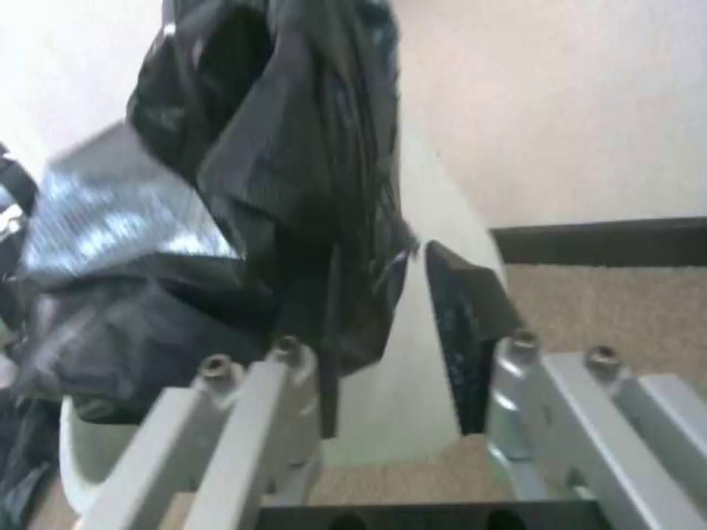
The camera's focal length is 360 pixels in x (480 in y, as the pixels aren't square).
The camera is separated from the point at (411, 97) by 19.4 in.
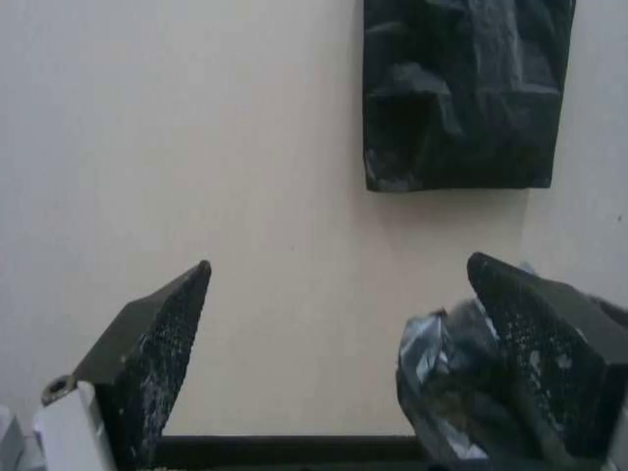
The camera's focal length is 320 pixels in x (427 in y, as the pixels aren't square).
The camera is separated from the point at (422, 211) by 20.7 in.
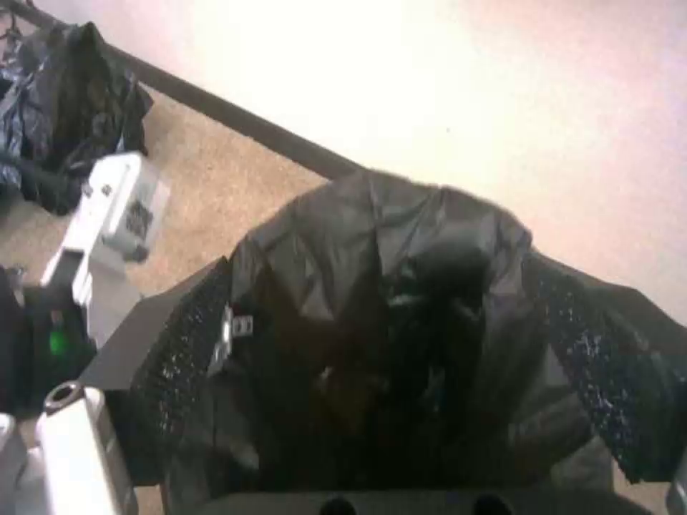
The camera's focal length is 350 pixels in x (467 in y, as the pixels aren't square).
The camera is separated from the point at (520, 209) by 20.7 in.
